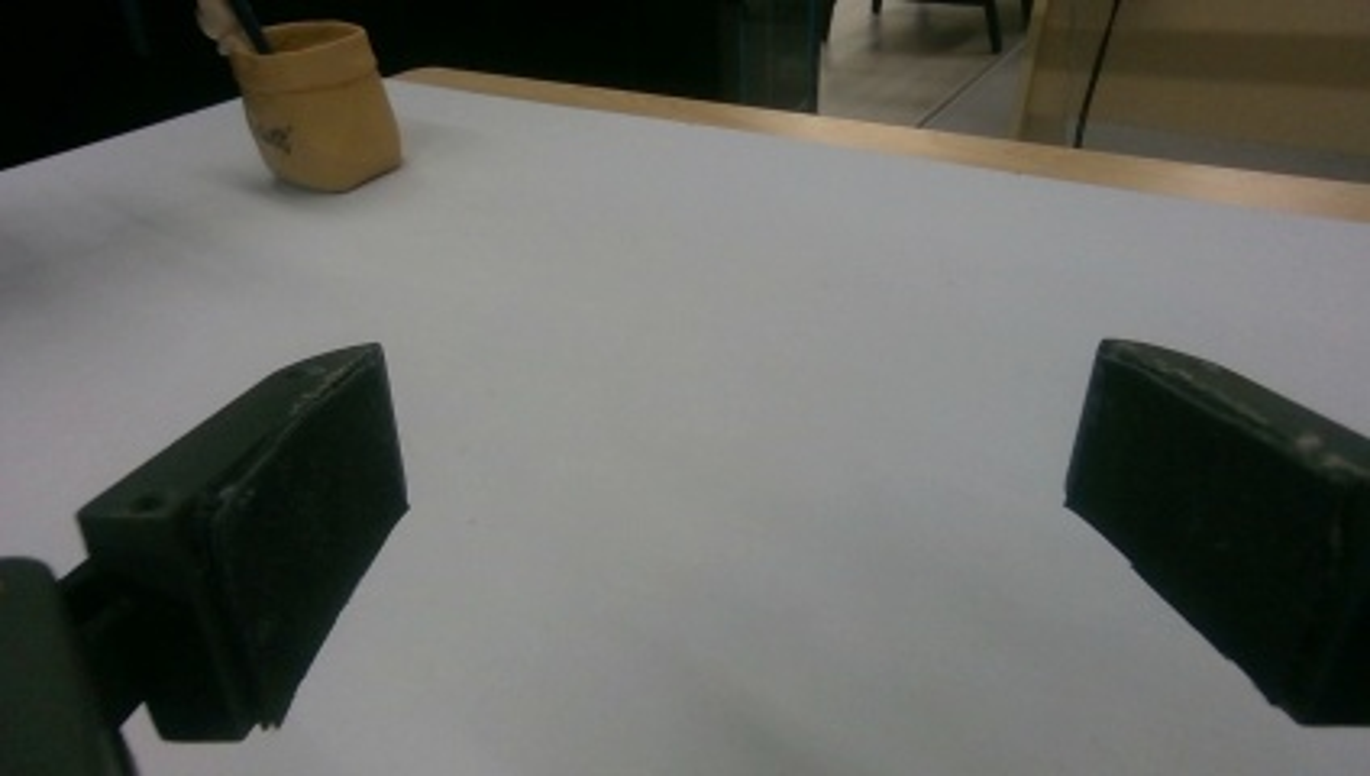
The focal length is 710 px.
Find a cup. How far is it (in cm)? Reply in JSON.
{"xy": [321, 108], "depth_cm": 37.9}
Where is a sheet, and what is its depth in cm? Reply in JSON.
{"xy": [728, 292], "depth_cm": 29.1}
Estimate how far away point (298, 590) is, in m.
0.068
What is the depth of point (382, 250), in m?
0.346
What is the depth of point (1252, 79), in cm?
118.2
